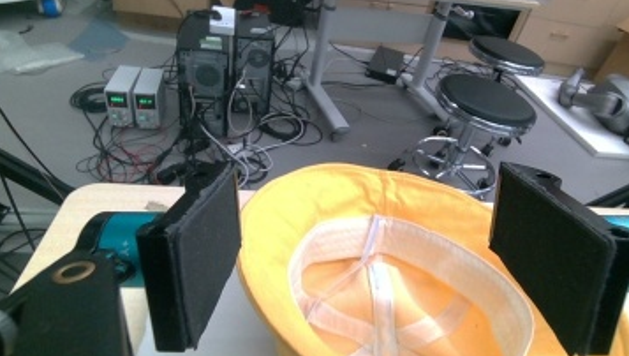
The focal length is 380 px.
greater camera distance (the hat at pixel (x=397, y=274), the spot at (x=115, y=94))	spot at (x=115, y=94)
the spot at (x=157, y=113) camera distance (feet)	4.8
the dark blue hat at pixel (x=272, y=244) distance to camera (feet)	not in frame
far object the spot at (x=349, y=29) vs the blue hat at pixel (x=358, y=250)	not found
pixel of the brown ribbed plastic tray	not in view
